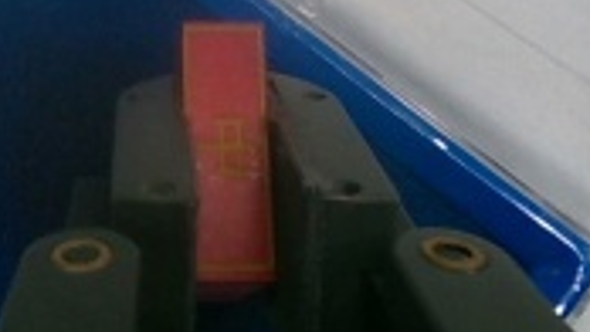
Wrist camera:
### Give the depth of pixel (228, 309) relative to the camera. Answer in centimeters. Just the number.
11.5

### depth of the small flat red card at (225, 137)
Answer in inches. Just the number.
3.8

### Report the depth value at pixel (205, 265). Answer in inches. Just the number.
3.6

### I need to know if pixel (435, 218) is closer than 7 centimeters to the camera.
Nope

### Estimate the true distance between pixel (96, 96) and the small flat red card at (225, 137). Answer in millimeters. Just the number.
45

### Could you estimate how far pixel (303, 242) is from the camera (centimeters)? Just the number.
8.1

